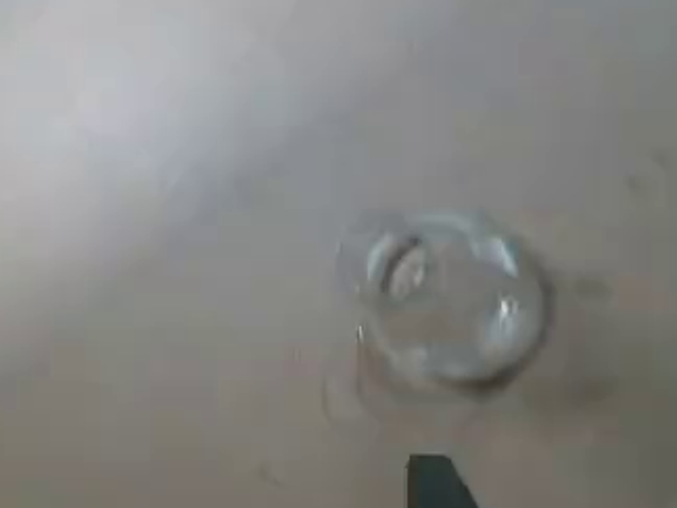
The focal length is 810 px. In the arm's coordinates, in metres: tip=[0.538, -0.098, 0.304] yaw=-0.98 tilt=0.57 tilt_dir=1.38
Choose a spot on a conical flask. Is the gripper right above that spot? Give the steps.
Conical flask: pixel (450, 295)
Where the gripper would land: (446, 426)
Error right in the image: about 0.006 m
Error up in the image: about 0.067 m
Image right, in the arm's axes = (cos(yaw), sin(yaw)) = (cos(-0.98), sin(-0.98)) = (0.557, -0.830)
Image up, in the arm's axes = (-sin(yaw), cos(yaw)) = (0.830, 0.557)
Move = error right * image right + error up * image up = 0.006 * (0.557, -0.830) + 0.067 * (0.830, 0.557) = (0.059, 0.032) m
New position = tip + move = (0.538, -0.098) + (0.059, 0.032) = (0.597, -0.066) m
Length of the move = sqrt(0.059^2 + 0.032^2) = 0.067 m
Lined up (within 0.02 m)? 0.067 >= 0.02, so no
